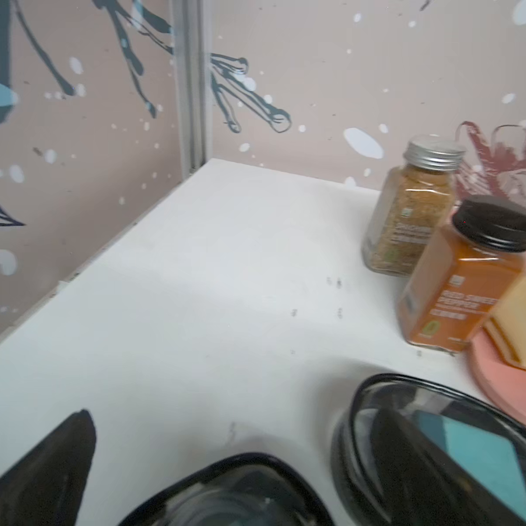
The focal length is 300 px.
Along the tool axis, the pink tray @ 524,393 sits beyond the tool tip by 8 cm.
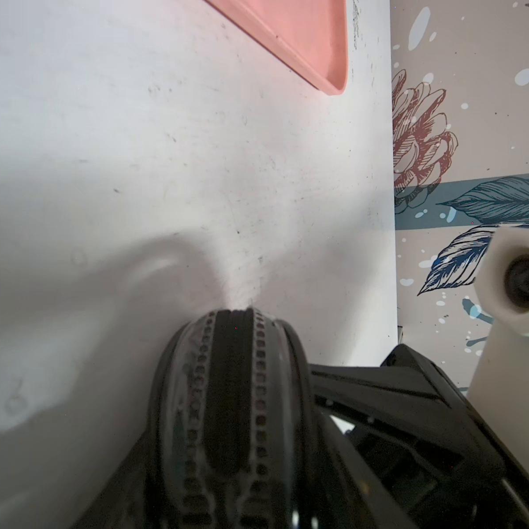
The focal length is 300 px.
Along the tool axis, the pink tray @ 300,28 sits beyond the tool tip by 16 cm.
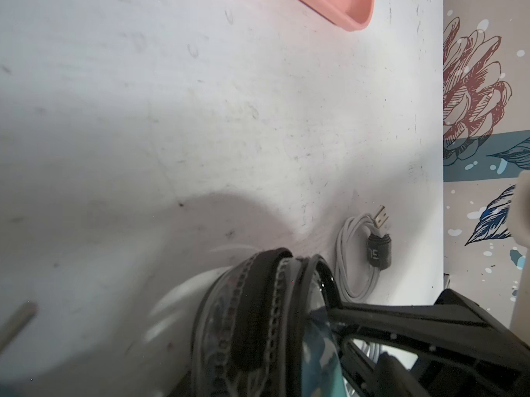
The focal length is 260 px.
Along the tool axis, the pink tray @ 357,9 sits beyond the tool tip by 15 cm.
